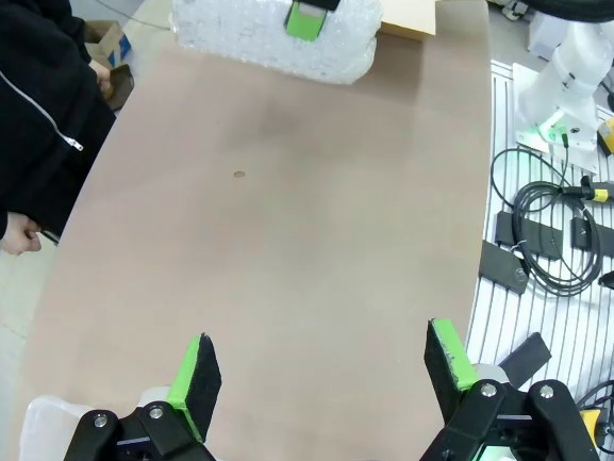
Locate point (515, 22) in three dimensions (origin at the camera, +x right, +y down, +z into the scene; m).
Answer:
(1.216, -1.195, 1.772)

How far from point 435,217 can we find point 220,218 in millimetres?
297

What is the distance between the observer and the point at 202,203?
523 millimetres

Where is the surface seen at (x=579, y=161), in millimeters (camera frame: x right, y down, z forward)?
(606, -152, 696)

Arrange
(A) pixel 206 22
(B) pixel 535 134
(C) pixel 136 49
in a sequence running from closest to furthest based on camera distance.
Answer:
(A) pixel 206 22 → (B) pixel 535 134 → (C) pixel 136 49

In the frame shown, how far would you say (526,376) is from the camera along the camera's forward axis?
0.566m

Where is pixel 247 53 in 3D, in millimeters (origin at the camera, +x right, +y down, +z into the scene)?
(-47, -140, 281)

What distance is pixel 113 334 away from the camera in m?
0.464

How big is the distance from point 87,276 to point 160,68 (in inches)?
14.67

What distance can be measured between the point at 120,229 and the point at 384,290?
14.84 inches

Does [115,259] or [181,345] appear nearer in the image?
[181,345]

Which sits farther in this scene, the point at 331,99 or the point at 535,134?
the point at 535,134

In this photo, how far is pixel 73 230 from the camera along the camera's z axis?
51.0cm

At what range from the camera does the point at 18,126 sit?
1.534 feet

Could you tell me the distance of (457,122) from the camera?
1.858 ft

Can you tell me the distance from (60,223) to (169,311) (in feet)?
1.395

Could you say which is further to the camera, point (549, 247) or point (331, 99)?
point (549, 247)

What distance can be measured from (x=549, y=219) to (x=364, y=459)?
0.568 metres

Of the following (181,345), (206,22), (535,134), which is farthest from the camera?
(535,134)

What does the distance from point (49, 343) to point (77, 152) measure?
1.189 feet

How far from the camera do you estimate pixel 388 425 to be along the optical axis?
1.424 feet

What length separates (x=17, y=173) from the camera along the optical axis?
50.4 cm

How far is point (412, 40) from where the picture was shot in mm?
621
